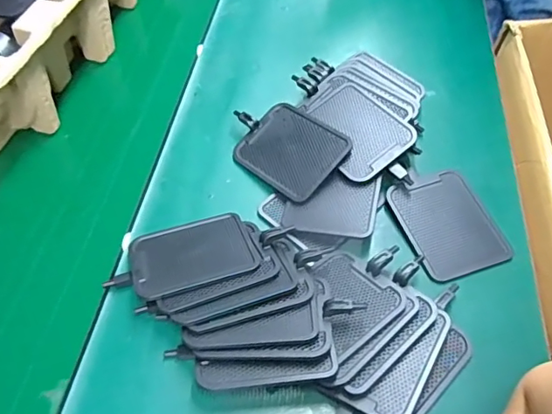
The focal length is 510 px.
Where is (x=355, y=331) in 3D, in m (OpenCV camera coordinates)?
(0.058, 0.091, 0.373)

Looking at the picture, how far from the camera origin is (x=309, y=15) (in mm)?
655

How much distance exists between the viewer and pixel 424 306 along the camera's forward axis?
39.1cm

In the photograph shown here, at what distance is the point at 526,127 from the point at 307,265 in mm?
269

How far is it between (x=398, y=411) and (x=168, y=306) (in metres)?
0.18

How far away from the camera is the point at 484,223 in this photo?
1.489 ft

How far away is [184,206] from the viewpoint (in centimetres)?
46.4

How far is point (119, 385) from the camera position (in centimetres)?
36.0

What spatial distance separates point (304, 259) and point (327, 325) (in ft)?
0.20

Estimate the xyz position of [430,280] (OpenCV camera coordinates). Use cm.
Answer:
(12.8, 6.1, 42.5)

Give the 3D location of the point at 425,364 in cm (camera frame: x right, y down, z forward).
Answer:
(10.7, 11.3, 36.6)

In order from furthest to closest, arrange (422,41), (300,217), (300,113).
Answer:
(422,41) > (300,113) > (300,217)

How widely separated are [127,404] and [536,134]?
0.43m

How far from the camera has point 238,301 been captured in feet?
1.26

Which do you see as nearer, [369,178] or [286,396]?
[286,396]

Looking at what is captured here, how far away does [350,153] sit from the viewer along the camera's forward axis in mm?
473

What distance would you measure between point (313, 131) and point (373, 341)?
0.21 m

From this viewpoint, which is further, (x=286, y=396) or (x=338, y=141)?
(x=338, y=141)

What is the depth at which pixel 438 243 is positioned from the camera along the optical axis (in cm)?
44.4

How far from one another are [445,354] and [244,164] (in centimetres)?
24.4

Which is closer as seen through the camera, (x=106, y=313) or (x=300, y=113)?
(x=106, y=313)

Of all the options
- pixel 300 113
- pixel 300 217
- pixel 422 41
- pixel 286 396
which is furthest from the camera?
pixel 422 41

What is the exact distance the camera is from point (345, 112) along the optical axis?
501mm
